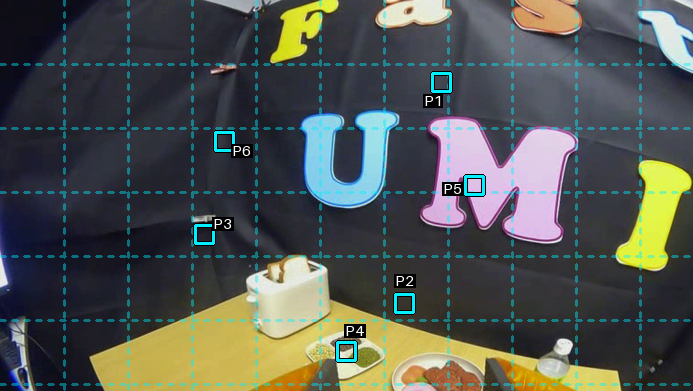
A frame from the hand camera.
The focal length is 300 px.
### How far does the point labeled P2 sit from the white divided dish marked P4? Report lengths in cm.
The direct distance between the white divided dish marked P4 and the point labeled P2 works out to 25.1 centimetres.

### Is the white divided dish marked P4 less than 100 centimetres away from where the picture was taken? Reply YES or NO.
YES

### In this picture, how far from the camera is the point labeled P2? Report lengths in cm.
The distance from the camera to the point labeled P2 is 78.6 centimetres.

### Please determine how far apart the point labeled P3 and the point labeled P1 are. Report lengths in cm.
A straight line from the point labeled P3 to the point labeled P1 would be 106.6 centimetres long.

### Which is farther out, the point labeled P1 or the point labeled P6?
Of the point labeled P1 and the point labeled P6, the one farther from the camera is the point labeled P6.

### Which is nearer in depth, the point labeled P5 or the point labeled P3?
The nearer to the camera, of the point labeled P5 and the point labeled P3, is the point labeled P5.

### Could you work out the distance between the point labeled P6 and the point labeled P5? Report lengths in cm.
The distance from the point labeled P6 to the point labeled P5 is 94.8 centimetres.

